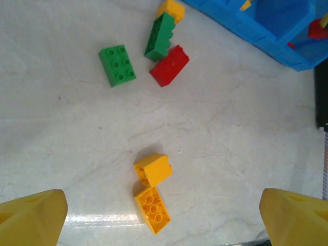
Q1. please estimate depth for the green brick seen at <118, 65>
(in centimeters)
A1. About 25.8 centimeters.

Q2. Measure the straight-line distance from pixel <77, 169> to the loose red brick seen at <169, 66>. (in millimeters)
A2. Around 192 millimeters.

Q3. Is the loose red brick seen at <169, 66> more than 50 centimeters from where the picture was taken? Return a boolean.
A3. False

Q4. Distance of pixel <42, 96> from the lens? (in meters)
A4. Depth: 0.229 meters.

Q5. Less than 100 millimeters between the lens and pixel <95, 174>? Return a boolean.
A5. False

